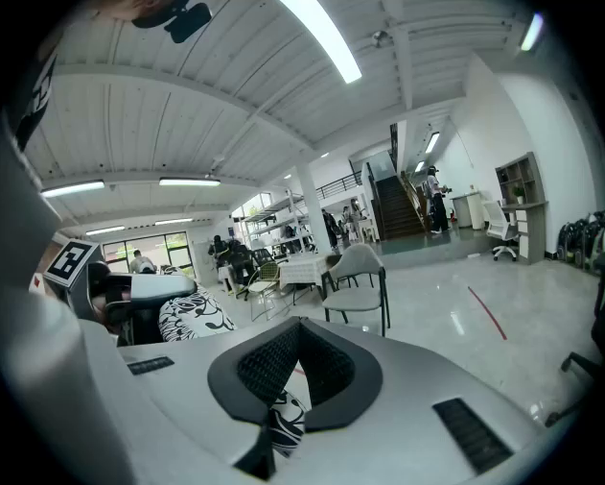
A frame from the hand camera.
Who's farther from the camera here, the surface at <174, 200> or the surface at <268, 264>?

surface at <174, 200>

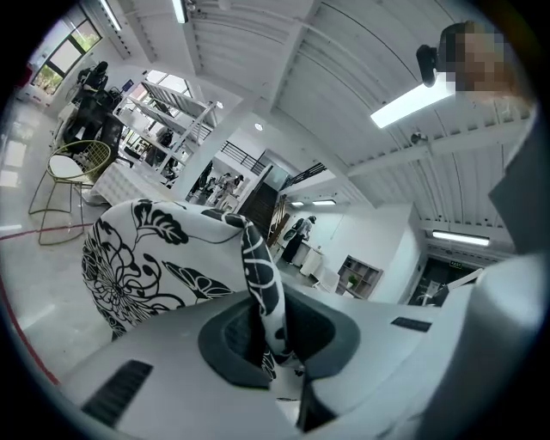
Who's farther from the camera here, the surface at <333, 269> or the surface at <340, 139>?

surface at <333, 269>

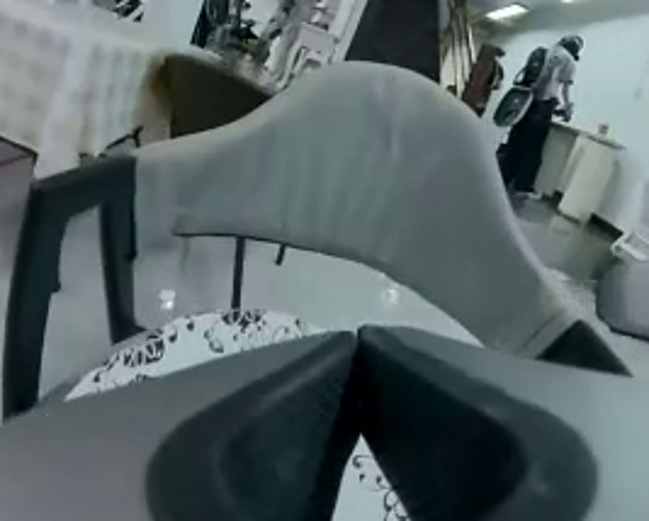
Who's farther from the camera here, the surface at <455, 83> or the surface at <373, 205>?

surface at <455, 83>

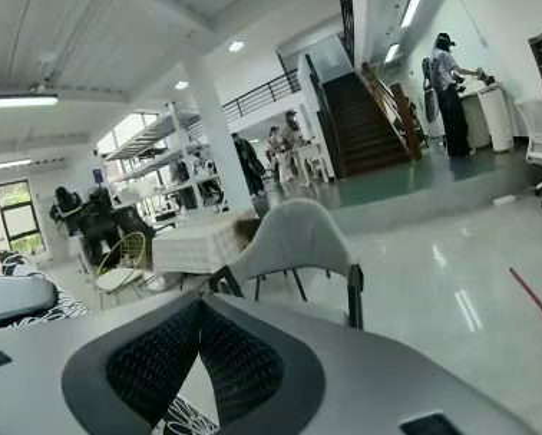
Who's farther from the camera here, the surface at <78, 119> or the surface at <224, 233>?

surface at <78, 119>

